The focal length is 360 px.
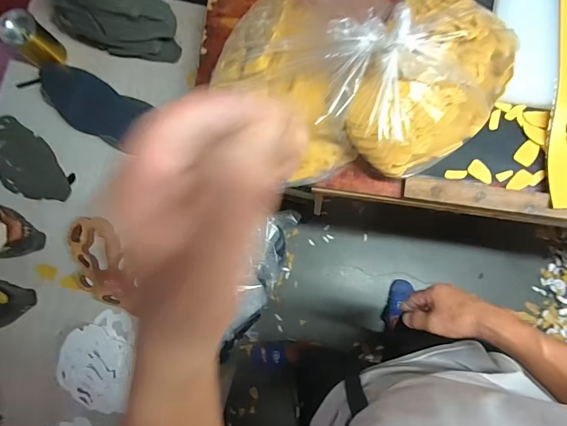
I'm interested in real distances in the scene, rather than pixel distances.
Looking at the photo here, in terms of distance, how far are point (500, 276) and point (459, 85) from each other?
3.816 feet

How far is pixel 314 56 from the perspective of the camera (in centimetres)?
52.7

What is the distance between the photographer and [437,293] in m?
0.509

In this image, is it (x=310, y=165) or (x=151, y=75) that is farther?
(x=151, y=75)

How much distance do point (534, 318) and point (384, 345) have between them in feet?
1.927

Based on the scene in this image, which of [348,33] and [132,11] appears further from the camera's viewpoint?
[132,11]

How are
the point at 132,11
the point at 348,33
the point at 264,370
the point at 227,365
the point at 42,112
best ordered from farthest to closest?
1. the point at 264,370
2. the point at 227,365
3. the point at 42,112
4. the point at 132,11
5. the point at 348,33

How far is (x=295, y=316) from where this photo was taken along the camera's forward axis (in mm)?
1382

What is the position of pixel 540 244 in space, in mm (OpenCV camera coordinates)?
(1008, 126, 1340)

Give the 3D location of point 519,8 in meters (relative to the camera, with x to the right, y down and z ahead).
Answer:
(0.366, -0.313, 0.562)

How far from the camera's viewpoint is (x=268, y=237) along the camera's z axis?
120.2 cm

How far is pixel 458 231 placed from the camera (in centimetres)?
137.7

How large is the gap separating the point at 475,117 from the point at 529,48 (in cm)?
14.3

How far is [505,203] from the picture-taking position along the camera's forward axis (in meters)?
0.505

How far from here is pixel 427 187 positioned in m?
0.529

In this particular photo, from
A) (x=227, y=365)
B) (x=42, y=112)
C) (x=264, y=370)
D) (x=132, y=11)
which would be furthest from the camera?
(x=264, y=370)

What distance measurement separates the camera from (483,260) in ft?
4.476

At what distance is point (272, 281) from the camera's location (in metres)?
1.161

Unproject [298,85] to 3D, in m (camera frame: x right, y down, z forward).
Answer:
(0.022, -0.178, 0.521)

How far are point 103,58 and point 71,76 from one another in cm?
7.5

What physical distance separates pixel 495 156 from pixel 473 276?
97.7 cm

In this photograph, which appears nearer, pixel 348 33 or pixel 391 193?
pixel 348 33

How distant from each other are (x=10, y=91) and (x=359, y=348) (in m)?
1.278
